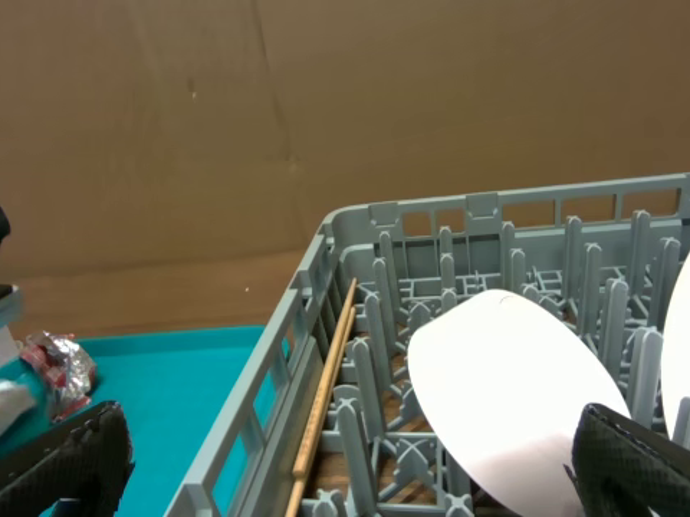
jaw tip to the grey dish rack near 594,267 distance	31.8 centimetres
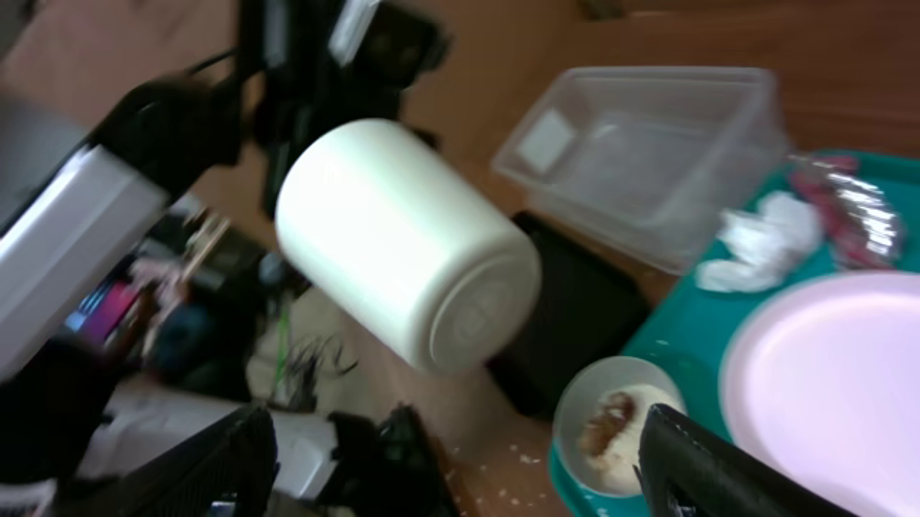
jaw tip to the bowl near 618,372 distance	38.5 centimetres
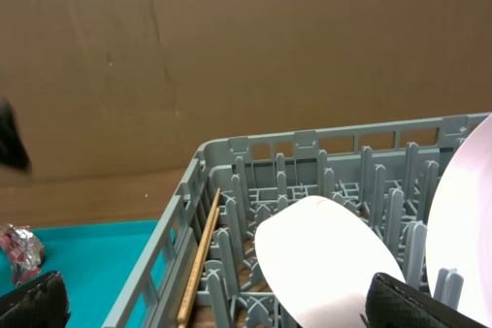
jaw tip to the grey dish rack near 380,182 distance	33.3 centimetres
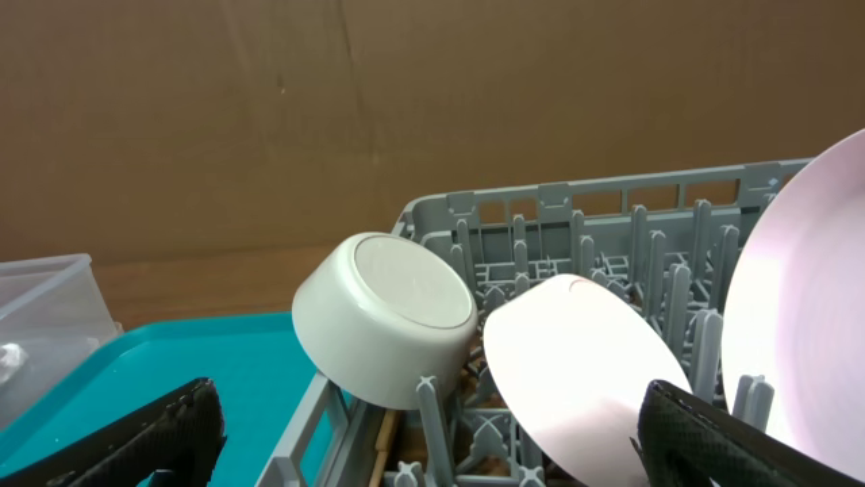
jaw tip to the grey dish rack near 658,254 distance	33.0 centimetres
